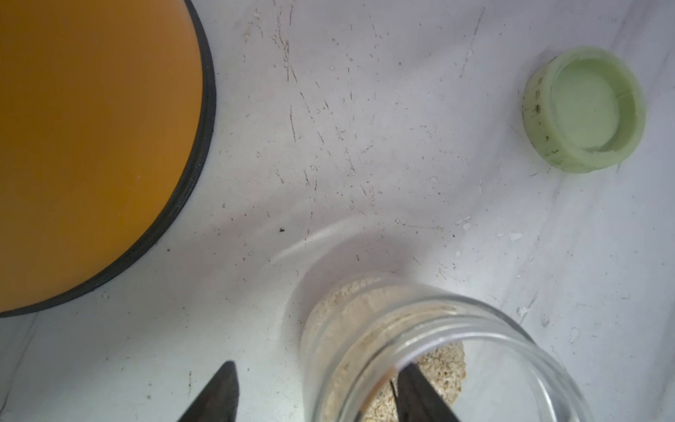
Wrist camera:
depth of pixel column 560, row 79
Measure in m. 0.206 meters
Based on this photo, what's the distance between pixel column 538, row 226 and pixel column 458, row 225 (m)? 0.059 meters
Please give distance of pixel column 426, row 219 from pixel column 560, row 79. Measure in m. 0.131 meters
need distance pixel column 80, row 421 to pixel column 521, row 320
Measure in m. 0.270 meters
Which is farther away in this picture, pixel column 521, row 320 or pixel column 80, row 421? pixel column 521, row 320
